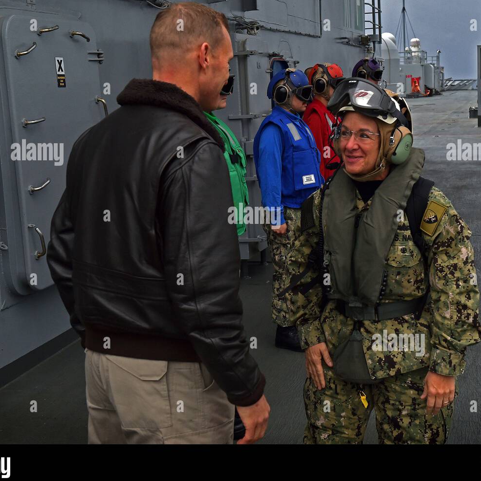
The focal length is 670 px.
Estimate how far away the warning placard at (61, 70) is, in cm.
491.4
